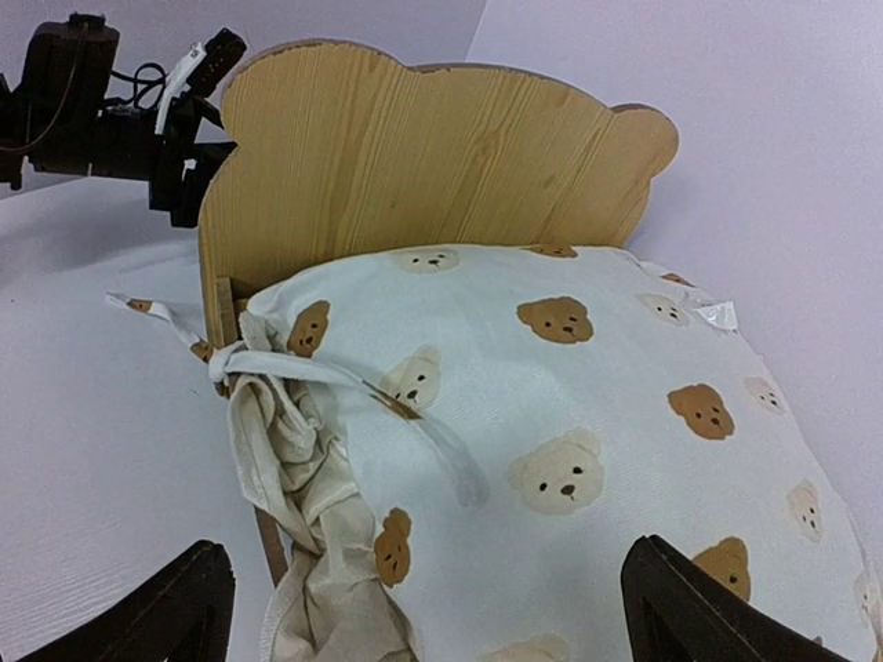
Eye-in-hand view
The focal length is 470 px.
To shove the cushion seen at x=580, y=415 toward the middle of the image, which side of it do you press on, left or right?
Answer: right
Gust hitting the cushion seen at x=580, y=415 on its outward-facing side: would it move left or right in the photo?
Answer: left
